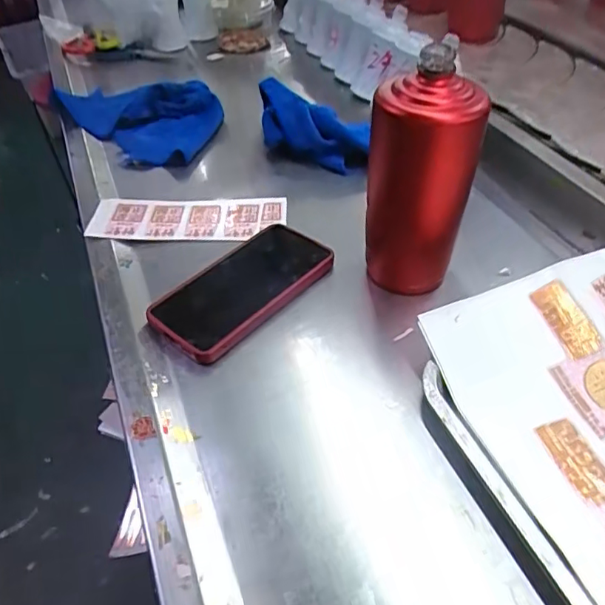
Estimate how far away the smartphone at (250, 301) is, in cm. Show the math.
Opposite edges: (171, 341), (305, 235)
Physical span across the line of sight ≈ 15.1 cm
Apparent span = √((305 - 171)² + (341 - 235)²) = 171 px
Focal length ≈ 550 px
Distance = focal length × physical span / apparent span = 550 × 15.1 / 171 = 48.6 cm
